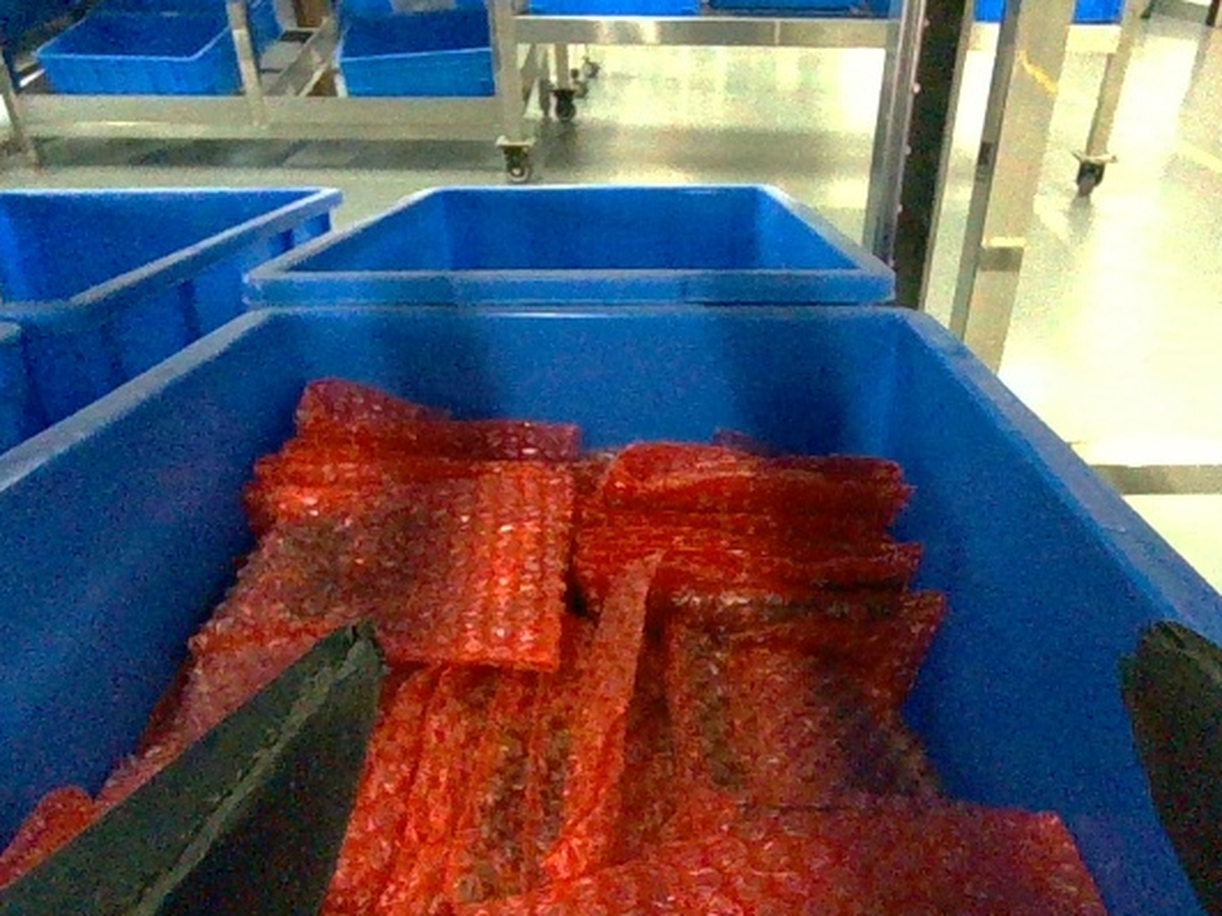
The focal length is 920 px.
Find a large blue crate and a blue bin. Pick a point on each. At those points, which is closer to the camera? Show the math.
Large blue crate: pixel (74, 560), depth ≈ 30.2 cm
Blue bin: pixel (472, 247), depth ≈ 91.5 cm
Depths: 30.2 < 91.5
Closer: large blue crate
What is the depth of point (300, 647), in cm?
32.5
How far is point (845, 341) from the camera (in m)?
0.482
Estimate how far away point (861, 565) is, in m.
0.386
